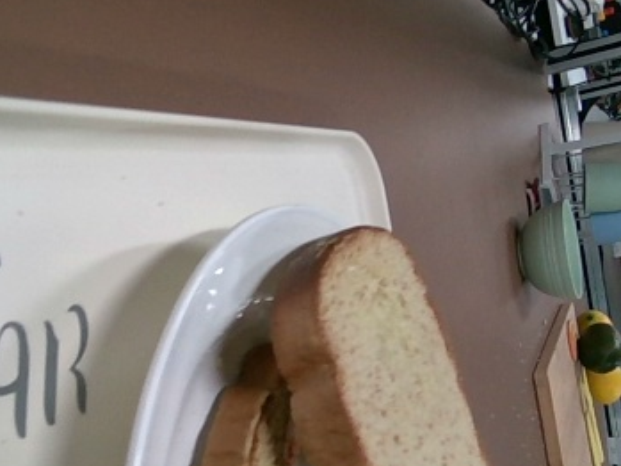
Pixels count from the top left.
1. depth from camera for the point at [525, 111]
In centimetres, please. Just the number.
103.9
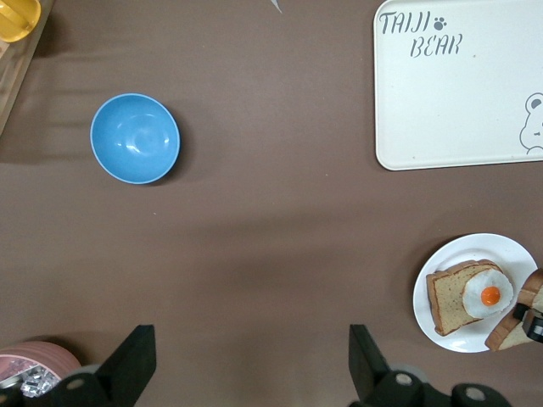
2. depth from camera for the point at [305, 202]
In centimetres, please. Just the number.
56.1
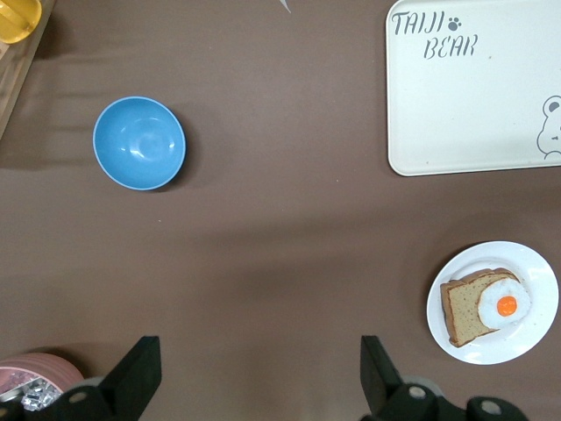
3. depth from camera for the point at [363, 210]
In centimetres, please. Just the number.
56.1
